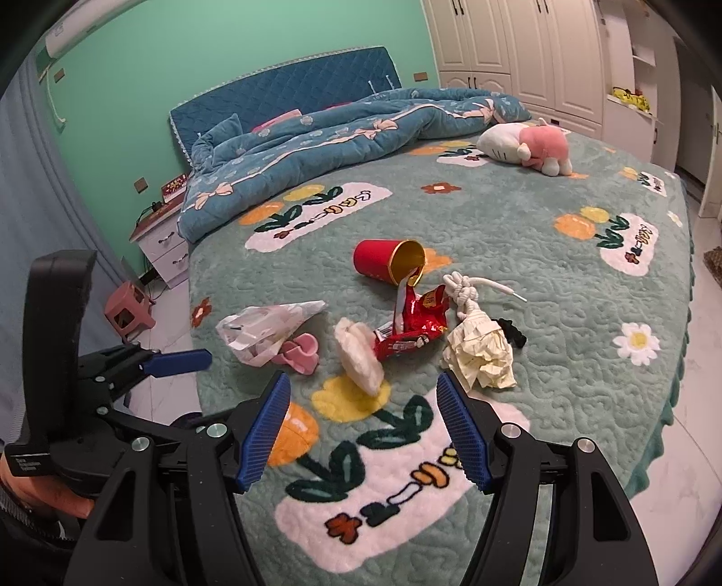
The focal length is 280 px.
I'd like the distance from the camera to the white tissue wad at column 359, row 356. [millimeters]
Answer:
238
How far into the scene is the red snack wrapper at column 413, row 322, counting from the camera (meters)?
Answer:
0.267
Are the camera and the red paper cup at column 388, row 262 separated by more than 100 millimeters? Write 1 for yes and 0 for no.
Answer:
1
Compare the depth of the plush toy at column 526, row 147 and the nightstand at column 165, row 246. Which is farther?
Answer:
nightstand
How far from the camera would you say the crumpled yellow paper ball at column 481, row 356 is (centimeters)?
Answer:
22.4
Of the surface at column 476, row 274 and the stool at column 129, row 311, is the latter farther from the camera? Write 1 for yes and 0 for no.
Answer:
1
